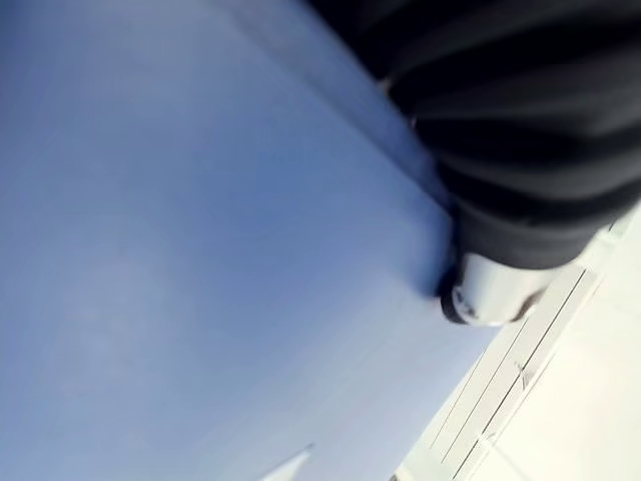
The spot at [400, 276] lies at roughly 0.107 meters from the camera.
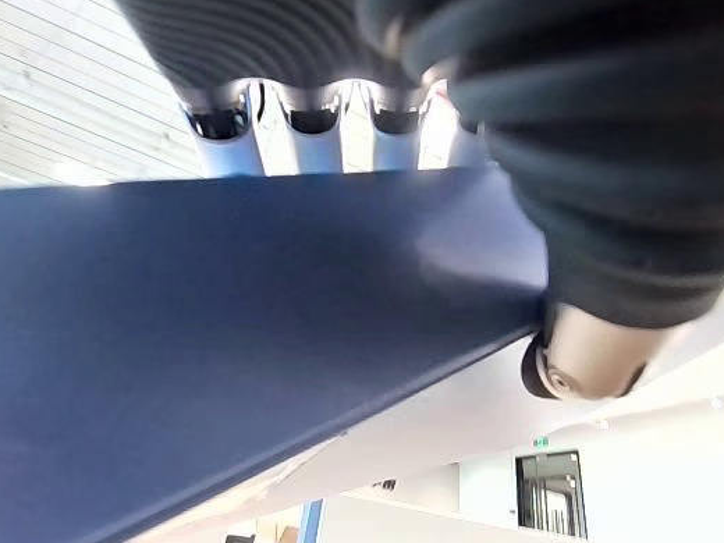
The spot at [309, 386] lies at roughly 0.078 meters from the camera.
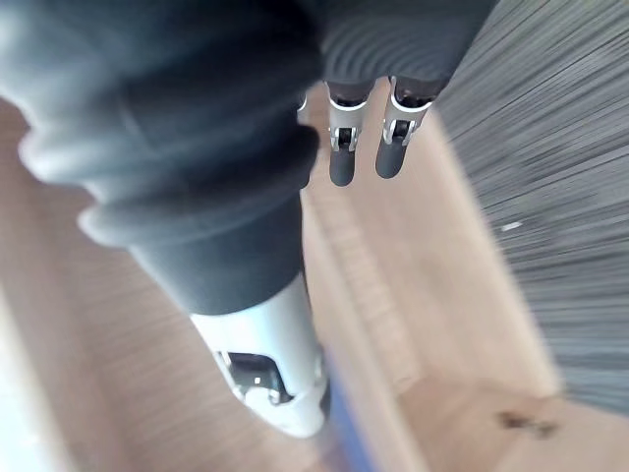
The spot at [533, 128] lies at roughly 0.532 meters from the camera.
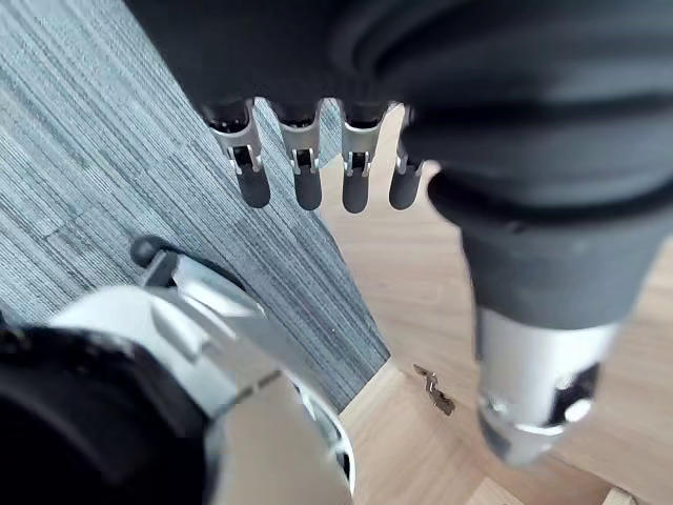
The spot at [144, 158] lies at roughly 0.537 meters from the camera.
